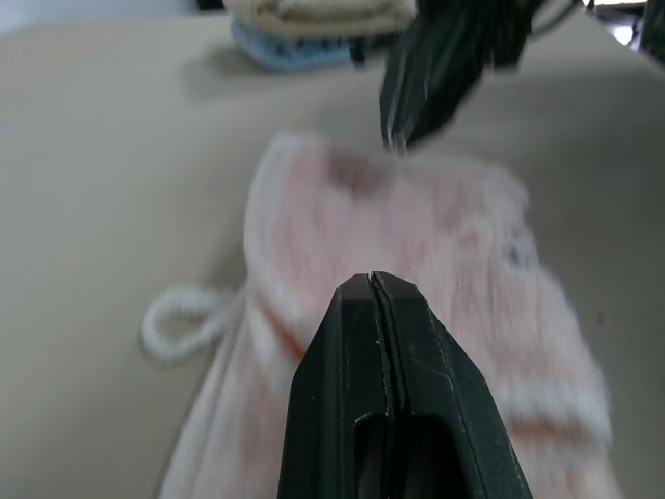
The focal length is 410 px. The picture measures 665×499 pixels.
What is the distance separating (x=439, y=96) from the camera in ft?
0.446

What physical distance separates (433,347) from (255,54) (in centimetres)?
38.3

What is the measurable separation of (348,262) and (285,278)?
0.087 feet

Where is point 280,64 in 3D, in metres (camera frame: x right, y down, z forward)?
(-0.051, -0.176, 0.379)

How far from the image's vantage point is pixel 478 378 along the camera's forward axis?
0.064 m

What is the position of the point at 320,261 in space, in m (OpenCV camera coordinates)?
(-0.004, 0.003, 0.126)

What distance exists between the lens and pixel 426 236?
15.1 centimetres

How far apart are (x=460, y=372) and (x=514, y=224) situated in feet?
0.362

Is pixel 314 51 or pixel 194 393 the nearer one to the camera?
pixel 194 393

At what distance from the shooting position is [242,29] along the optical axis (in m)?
0.379

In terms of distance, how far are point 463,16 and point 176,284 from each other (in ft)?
0.512

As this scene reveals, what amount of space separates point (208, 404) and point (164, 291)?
0.065 meters

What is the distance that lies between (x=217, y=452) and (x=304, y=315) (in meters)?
0.048

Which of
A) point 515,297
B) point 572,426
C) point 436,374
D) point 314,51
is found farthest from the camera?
point 314,51

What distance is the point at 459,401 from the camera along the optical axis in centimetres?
5.9

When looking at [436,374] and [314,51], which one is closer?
[436,374]

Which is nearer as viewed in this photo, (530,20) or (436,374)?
(436,374)

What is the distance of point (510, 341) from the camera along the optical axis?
10.4 cm

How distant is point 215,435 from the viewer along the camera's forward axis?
0.117 meters

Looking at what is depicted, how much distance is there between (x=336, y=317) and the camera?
0.073 m

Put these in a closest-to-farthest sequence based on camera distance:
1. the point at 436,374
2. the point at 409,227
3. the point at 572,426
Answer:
the point at 436,374
the point at 572,426
the point at 409,227

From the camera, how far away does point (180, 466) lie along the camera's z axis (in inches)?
4.64

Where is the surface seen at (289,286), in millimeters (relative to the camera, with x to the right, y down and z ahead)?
(-12, 9, 111)
